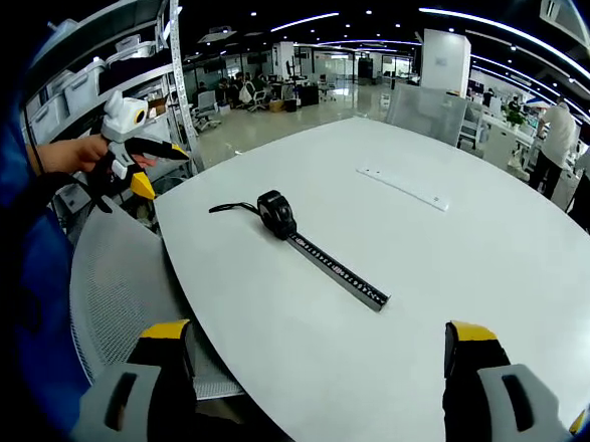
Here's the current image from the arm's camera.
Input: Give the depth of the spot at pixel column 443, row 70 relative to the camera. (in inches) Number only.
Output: 129.5
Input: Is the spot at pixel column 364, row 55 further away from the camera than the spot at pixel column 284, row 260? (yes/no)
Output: Yes
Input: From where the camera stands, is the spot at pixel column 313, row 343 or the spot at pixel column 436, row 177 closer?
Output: spot at pixel column 313, row 343
